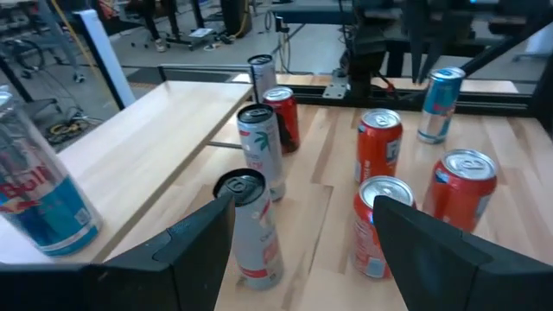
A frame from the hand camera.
If a caption for this image read 'the slim silver can located at <255, 228> is on the left, the red can located at <366, 231> is on the right', would the caption contain an error? no
Nudge the slim silver can located at <255, 228> a little leftward in the picture: are the red can located at <366, 231> and the slim silver can located at <255, 228> then further apart or closer together? further apart
